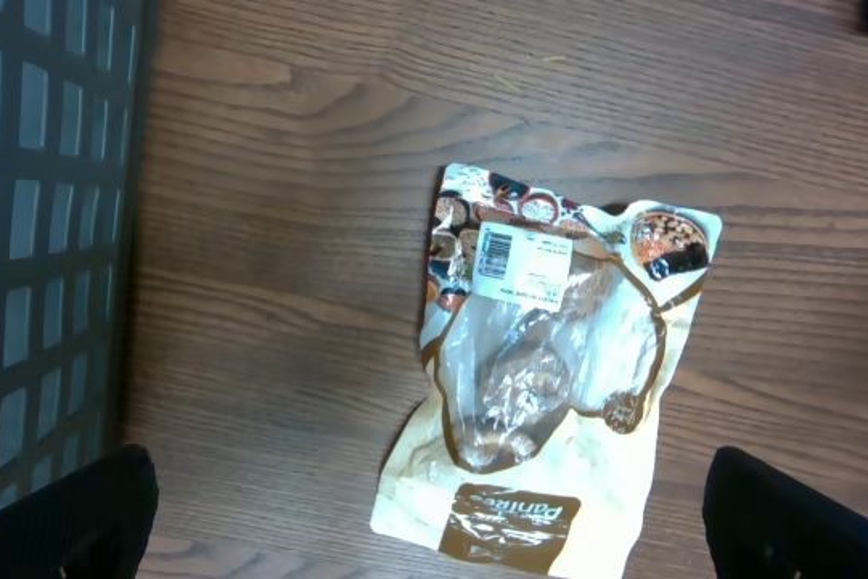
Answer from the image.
1. What lateral offset separates the barcode at x=499, y=254 from the gripper's fingertips?
Roughly 4 cm to the right.
2. Give the along-axis distance from the fingertip plane to the bag at x=550, y=370.
Around 17 cm forward.
3. Which direction and how far sideways to align the fingertips with the bag at x=550, y=370?
Estimate: 7 cm to the right.
